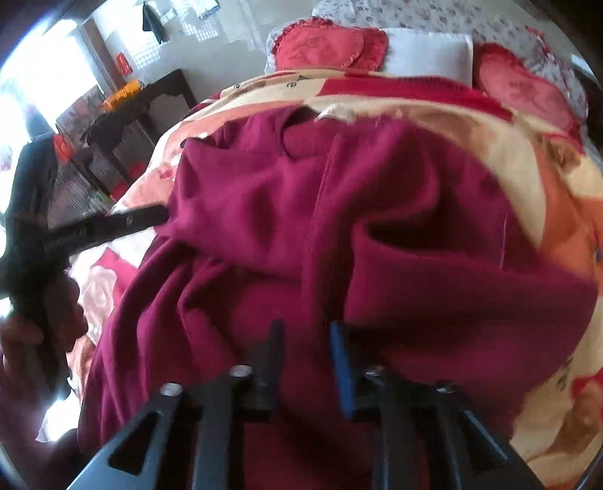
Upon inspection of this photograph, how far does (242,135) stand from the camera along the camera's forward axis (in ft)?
0.859

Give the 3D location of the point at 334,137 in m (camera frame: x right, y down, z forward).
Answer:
(0.029, -0.124, 0.197)

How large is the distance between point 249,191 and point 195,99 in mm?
1774

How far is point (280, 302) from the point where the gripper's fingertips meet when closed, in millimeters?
53

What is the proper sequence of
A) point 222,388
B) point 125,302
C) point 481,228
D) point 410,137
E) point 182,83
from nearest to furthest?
point 222,388 → point 481,228 → point 410,137 → point 125,302 → point 182,83

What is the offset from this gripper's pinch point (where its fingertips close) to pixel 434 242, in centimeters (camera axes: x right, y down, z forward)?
(8.4, -5.3, 0.5)

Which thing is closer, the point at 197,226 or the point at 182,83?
the point at 197,226

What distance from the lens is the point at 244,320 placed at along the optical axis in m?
0.177

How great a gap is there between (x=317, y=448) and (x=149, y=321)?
0.179m

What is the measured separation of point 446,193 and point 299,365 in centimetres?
15.8

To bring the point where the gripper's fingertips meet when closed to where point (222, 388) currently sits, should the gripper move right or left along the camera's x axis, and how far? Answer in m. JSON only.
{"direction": "left", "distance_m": 0.028}

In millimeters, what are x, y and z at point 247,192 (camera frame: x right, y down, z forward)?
(-55, -73, 215)

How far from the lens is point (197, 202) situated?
0.230 metres

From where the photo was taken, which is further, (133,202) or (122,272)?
(133,202)

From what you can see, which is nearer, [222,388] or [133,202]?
[222,388]

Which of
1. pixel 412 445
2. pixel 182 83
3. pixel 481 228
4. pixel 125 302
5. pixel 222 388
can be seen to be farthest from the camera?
pixel 182 83

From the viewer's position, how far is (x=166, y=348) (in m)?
0.159

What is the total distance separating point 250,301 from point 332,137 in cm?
16.9

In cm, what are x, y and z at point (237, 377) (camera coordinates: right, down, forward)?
(-2.3, 3.9, 7.4)

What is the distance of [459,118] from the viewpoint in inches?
7.29

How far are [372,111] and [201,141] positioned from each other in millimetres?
230

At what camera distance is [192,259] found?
221mm

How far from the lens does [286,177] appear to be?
0.674 feet

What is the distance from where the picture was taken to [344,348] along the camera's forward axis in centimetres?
9.2

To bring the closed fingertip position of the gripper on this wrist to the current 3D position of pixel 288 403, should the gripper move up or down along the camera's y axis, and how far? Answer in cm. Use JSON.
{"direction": "down", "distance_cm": 5.1}

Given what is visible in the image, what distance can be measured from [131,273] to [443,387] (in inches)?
13.89

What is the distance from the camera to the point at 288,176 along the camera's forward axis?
0.667 ft
